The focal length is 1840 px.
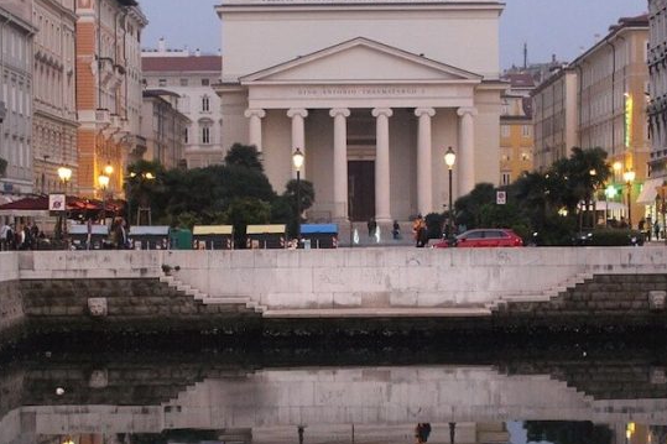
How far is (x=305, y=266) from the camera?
47.1 metres

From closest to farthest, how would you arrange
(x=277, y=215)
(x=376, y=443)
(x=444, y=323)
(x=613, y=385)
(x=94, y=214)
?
(x=376, y=443), (x=613, y=385), (x=444, y=323), (x=94, y=214), (x=277, y=215)

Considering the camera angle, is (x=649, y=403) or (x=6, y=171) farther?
(x=6, y=171)

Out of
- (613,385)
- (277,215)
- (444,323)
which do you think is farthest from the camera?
(277,215)

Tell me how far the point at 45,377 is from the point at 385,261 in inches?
436

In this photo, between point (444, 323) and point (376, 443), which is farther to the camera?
point (444, 323)

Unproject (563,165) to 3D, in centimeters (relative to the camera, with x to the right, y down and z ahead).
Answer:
(840, -208, 6720)

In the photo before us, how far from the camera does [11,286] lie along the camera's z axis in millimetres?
45390

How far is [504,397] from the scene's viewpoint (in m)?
35.0

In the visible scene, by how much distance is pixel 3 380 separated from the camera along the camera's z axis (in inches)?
1511

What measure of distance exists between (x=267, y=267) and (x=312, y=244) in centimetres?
1459

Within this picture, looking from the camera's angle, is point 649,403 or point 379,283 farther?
point 379,283

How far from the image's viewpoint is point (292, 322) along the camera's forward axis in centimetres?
4671

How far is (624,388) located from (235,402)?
25.5ft

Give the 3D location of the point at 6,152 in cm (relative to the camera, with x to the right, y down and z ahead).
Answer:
(-1396, -296, 7915)

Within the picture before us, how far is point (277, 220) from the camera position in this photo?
73.3 metres

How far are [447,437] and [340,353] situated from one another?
14580 millimetres

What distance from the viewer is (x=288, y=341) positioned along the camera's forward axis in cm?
4624

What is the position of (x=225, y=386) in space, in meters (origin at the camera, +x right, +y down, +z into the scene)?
(-2.18, 3.33, 37.35)

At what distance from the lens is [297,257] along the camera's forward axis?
154 feet

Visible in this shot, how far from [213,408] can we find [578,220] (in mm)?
37189

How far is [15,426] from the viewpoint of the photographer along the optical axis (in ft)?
103

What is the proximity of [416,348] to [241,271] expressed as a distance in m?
5.08
